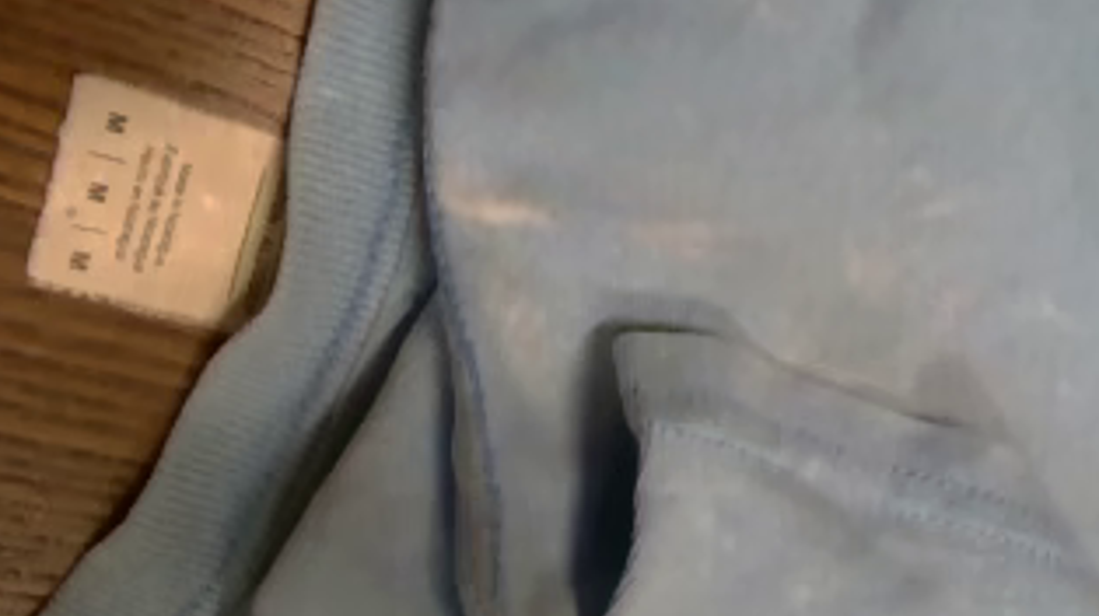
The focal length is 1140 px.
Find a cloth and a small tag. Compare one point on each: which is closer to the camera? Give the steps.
Cloth: at (1069, 390), depth: about 20.3 cm
Small tag: at (166, 169), depth: about 14.1 cm
Compare the depths: 14.1 < 20.3
Closer: small tag
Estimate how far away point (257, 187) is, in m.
0.145
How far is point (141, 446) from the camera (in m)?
0.150
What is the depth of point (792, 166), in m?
0.166
